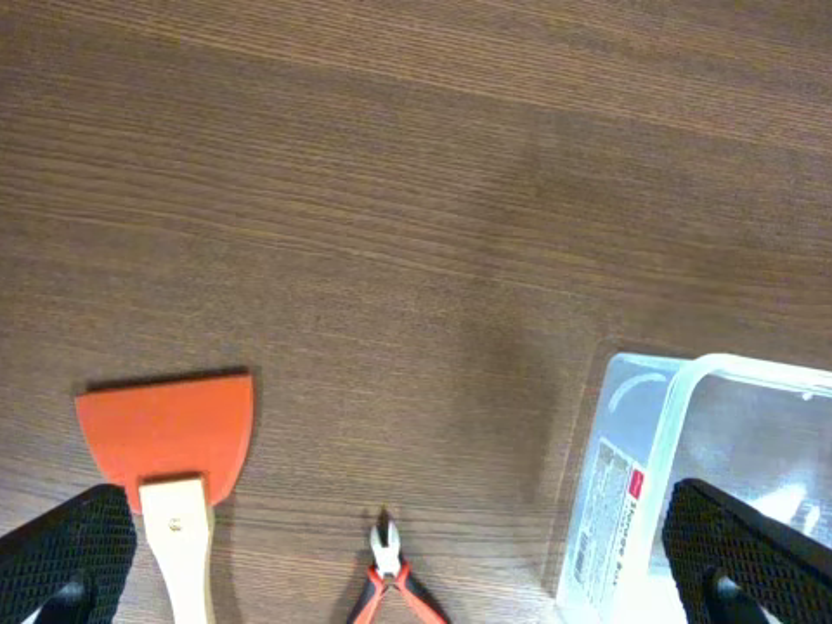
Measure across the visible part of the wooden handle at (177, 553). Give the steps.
True size ≈ 2.9 cm
Endpoints: (156, 556), (210, 549)
Apparent size = sqrt((210 - 156)^2 + (556 - 549)^2) = 54 px
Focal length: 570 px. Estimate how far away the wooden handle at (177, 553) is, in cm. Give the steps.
Depth = focal length * true size / apparent size = 570 * 2.9 / 54 = 30.6 cm
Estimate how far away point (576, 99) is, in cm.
32.6
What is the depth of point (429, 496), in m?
0.333
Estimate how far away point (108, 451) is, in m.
0.314
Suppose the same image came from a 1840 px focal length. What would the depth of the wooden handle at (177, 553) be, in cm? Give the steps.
Depth = focal length * true size / apparent size = 1840 * 2.9 / 54 = 98.8 cm
